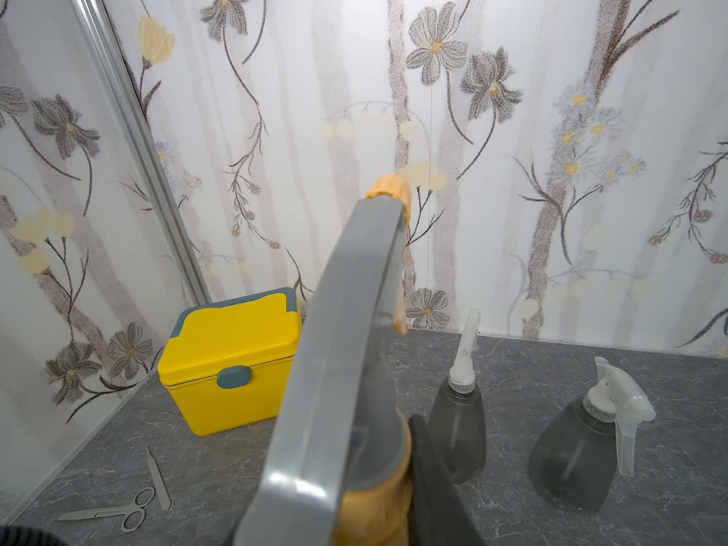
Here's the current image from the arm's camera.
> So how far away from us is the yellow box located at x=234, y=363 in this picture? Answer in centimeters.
About 45.8 centimeters
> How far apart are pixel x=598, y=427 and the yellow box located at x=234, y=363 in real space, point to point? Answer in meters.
About 0.460 meters
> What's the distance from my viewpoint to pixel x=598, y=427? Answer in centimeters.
About 34.5 centimeters
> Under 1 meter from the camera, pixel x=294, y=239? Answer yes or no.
Yes
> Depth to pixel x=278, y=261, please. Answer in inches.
About 28.6 inches
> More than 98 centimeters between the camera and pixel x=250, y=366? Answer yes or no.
No
